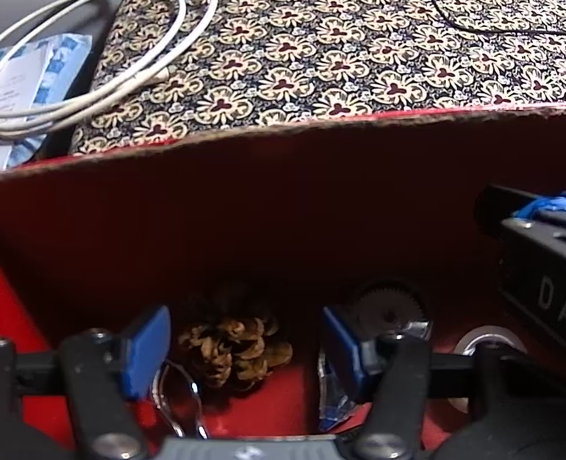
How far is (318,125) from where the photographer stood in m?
0.137

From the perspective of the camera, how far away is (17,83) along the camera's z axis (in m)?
0.377

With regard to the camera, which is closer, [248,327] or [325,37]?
[248,327]

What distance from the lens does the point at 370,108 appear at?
12.34 inches

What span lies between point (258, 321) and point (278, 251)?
0.031 m

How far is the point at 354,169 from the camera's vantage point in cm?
15.5

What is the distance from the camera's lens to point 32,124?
1.041ft

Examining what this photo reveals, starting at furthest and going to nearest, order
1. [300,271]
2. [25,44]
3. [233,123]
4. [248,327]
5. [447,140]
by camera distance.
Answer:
[25,44] → [233,123] → [300,271] → [248,327] → [447,140]

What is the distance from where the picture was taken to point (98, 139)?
1.032ft

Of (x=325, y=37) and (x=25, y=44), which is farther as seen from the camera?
(x=25, y=44)

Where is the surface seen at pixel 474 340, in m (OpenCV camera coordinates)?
(0.093, 0.054, 0.202)

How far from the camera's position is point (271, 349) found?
0.202 m

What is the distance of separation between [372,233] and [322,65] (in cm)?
20.1

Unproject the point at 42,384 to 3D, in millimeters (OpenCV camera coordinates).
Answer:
(-54, 36, 88)

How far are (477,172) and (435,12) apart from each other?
29.1 cm

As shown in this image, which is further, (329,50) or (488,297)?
(329,50)

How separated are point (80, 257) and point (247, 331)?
0.253 feet

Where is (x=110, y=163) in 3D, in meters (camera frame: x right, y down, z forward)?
(-0.056, -0.021, 0.138)

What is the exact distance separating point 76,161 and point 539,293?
0.137 meters

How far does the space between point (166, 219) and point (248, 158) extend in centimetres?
4.2

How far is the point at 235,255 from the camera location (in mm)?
192

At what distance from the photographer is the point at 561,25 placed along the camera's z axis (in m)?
0.366

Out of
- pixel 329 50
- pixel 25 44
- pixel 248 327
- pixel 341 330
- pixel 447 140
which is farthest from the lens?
pixel 25 44
